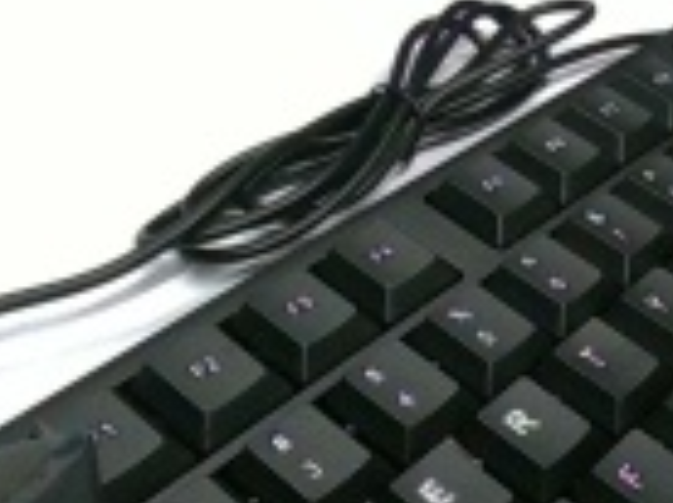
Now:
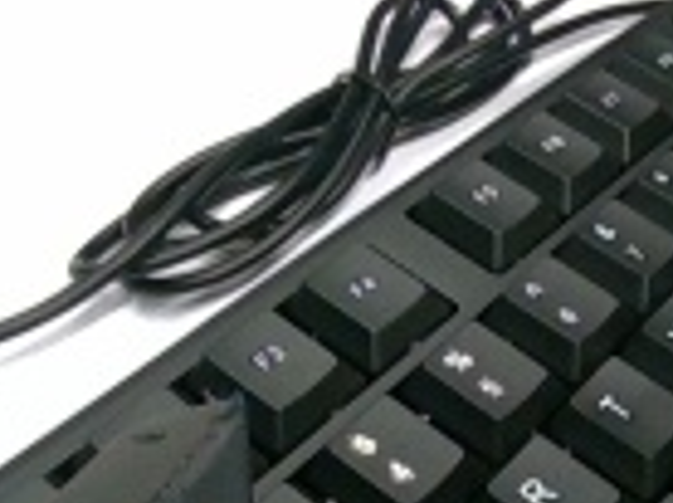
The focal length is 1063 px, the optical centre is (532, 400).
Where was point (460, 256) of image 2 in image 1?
[469, 234]
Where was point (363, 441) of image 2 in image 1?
[374, 375]
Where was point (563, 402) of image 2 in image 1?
[549, 356]
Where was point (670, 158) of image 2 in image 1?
[659, 160]
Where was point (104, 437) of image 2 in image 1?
[160, 360]
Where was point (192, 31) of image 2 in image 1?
[249, 51]
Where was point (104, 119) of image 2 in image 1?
[170, 121]
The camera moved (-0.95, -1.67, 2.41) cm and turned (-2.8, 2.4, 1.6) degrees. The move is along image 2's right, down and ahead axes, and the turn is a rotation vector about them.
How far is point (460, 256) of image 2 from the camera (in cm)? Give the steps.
Match in image 1: (469, 234)
Lens distortion: small
Corrected for the turn = (469, 234) rotated by (2.8, -2.4, -1.6) degrees = (418, 182)
Parallax in y = 182 - 256 = -74 px
Pixels from centre = 182 - 400 = -218 px
Depth = (focal length * move down - pixels from centre * move ahead) / parallax = (1063 * (-1.67) - (-218) * 2.41) / (-74) = (-1775.21 - (-525.38)) / (-74) = -1249.83 / (-74) = 16.9 cm
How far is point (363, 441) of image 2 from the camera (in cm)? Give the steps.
Match in image 1: (374, 375)
Lens distortion: small
Corrected for the turn = (374, 375) rotated by (2.8, -2.4, -1.6) degrees = (326, 328)
Parallax in y = 328 - 441 = -113 px
Pixels from centre = 328 - 400 = -72 px
Depth = (focal length * move down - pixels from centre * move ahead) / parallax = (1063 * (-1.67) - (-72) * 2.41) / (-113) = (-1775.21 - (-173.52)) / (-113) = -1601.69 / (-113) = 14.2 cm
